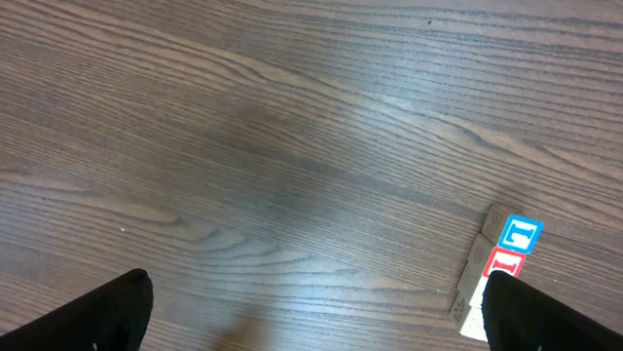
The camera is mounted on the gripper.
> Checking: how far is the spot at pixel (139, 33) from my camera right now in inches? Just the number.
10.6
> Assess if the spot at pixel (219, 50) is at a larger distance from the camera than the spot at pixel (158, 270).
No
> At what distance from the camera does the spot at pixel (34, 85) appear in inches? Just the number.
11.2
